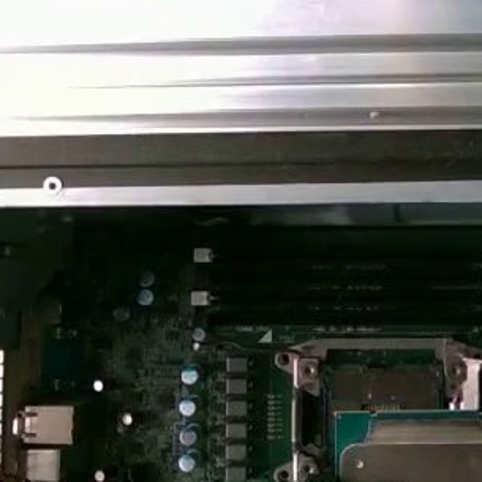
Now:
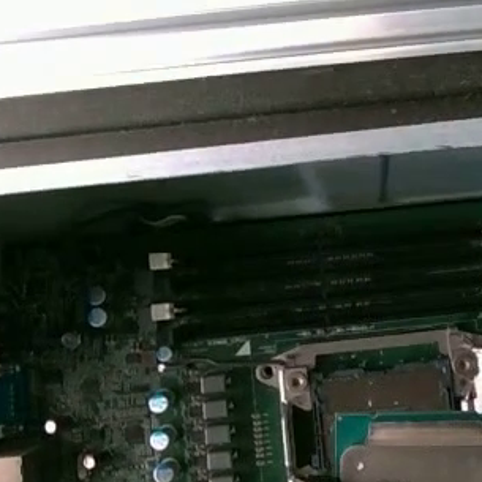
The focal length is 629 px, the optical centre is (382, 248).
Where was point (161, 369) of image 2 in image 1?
[196, 347]
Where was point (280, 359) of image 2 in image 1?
[296, 349]
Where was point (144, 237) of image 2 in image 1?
[192, 234]
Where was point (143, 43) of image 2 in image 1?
[205, 62]
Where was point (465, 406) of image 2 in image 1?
[452, 407]
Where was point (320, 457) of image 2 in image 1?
[322, 437]
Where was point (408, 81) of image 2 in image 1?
[405, 149]
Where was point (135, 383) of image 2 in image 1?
[171, 356]
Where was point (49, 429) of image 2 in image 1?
[97, 387]
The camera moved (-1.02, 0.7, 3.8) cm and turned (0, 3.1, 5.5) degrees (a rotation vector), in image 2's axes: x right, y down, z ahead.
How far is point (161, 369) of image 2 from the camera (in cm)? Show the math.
Same point in image 1: (196, 347)
Lens distortion: small
Corrected for the turn = (196, 347) rotated by (0, -3.1, -5.5) degrees = (169, 368)
Shift in x = 169 - 161 = 8 px, too small to triangulate
Depth ≈ 26.3 cm
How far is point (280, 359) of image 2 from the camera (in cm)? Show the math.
Same point in image 1: (296, 349)
Lens distortion: small
Corrected for the turn = (296, 349) rotated by (0, -3.1, -5.5) degrees = (271, 359)
Shift in x = 271 - 280 = -9 px, too small to triangulate
Depth ≈ 26.3 cm
